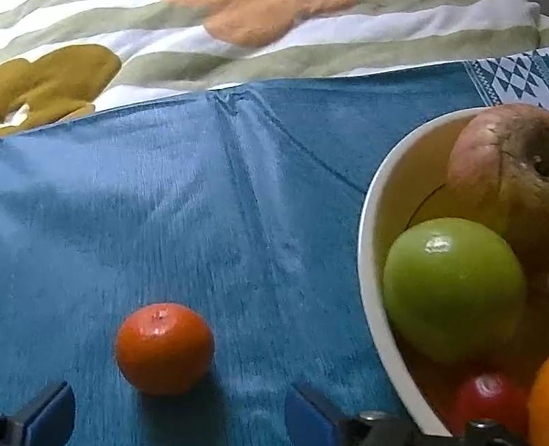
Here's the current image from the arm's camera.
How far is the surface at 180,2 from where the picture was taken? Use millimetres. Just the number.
711
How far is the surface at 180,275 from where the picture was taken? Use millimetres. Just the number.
226
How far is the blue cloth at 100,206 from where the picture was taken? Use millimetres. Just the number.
248
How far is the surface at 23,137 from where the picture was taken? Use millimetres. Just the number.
282
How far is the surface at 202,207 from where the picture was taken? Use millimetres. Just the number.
249
